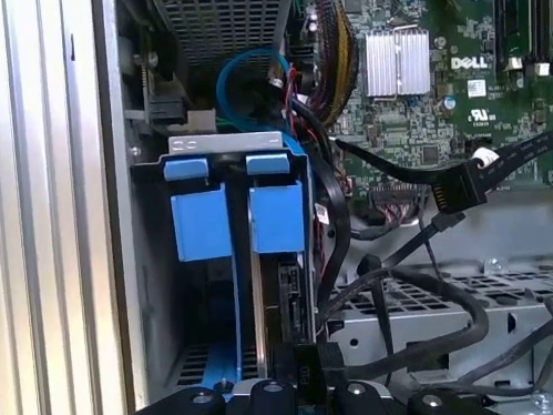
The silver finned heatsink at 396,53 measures 4.3 cm across.
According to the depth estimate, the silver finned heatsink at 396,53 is 29.6 cm from the camera.
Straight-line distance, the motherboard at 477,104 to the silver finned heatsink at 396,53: 7.0 cm.
